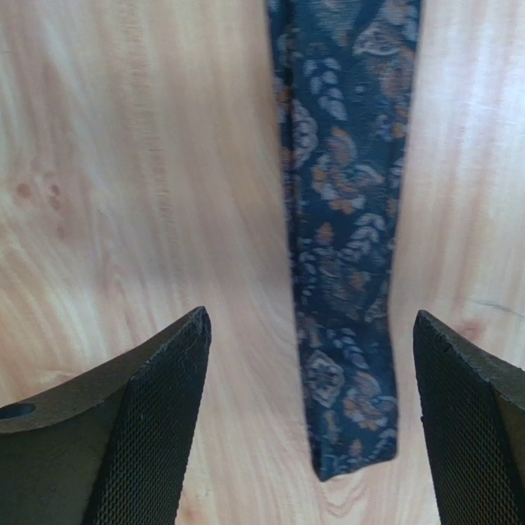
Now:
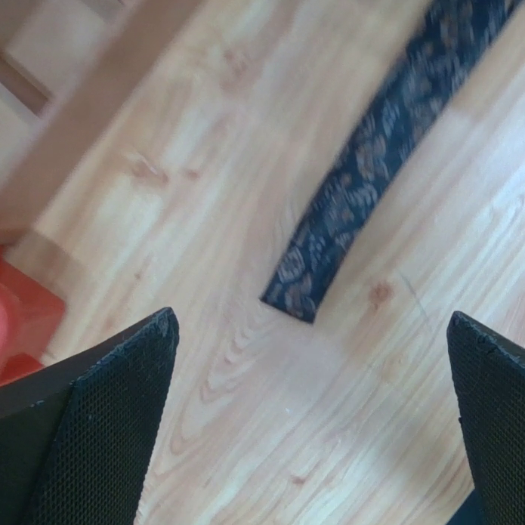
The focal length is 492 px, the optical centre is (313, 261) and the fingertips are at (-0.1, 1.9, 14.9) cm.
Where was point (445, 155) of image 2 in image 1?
[452, 118]
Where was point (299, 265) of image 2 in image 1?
[335, 370]
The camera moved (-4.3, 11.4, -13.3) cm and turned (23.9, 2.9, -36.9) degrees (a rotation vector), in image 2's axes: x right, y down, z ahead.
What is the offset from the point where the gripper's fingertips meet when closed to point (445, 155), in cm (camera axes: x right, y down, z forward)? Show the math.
Match in image 1: (452, 118)
Lens distortion: small
Corrected for the turn = (452, 118) rotated by (-23.9, -2.9, 36.9) degrees = (420, 417)
Parallax in y = 417 - 155 = 262 px
Pixels from centre = 417 - 261 = 156 px
Depth = (focal length * move down - pixels from centre * move ahead) / parallax = (492 * 11.4 - 156 * (-13.3)) / 262 = (5608.8 - (-2074.8)) / 262 = 7683.6 / 262 = 29.3 cm
Right of the camera = (x - centre x) * depth / focal length = (445 - 313) * 29.3 / 492 = 7.9 cm
Down from the camera = (y - centre y) * depth / focal length = (155 - 261) * 29.3 / 492 = -6.3 cm
Offset = (right, down, depth) - fingertips = (7.9, -6.3, 29.3) - (-0.1, 1.9, 14.9) = (8.0, -8.2, 14.4) cm
Between the fingers? no
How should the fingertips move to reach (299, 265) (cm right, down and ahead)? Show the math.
Match in image 1: (335, 370)
Lens distortion: small
Corrected for the turn = (335, 370) rotated by (-23.9, -2.9, 36.9) degrees = (155, 587)
Parallax in y = 587 - 265 = 322 px
Pixels from centre = 587 - 261 = 326 px
Depth = (focal length * move down - pixels from centre * move ahead) / parallax = (492 * 11.4 - 326 * (-13.3)) / 322 = (5608.8 - (-4335.8)) / 322 = 9944.6 / 322 = 30.9 cm
Right of the camera = (x - centre x) * depth / focal length = (299 - 313) * 30.9 / 492 = -0.9 cm
Down from the camera = (y - centre y) * depth / focal length = (265 - 261) * 30.9 / 492 = 0.3 cm
Offset = (right, down, depth) - fingertips = (-0.9, 0.3, 30.9) - (-0.1, 1.9, 14.9) = (-0.8, -1.6, 16.0) cm
Between the fingers? no
